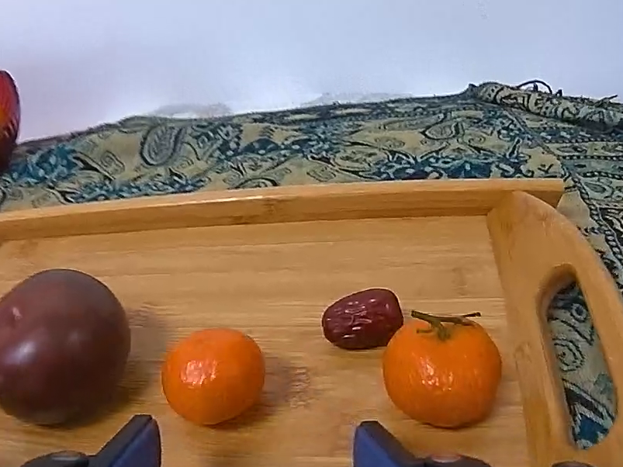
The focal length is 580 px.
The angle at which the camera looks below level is 29°.
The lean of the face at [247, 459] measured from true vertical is 86°.
